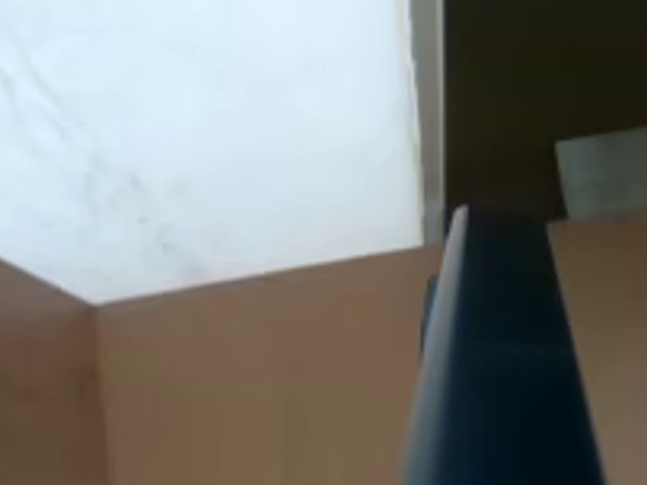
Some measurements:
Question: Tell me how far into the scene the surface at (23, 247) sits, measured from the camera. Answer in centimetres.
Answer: 88.2 cm

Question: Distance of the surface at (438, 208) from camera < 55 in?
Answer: yes

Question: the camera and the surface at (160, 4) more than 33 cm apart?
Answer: yes

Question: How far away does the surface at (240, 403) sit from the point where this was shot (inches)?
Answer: 42.4 in

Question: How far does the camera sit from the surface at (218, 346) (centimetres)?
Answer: 109.3 cm

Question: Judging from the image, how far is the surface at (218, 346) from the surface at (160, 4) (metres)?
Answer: 0.627 m

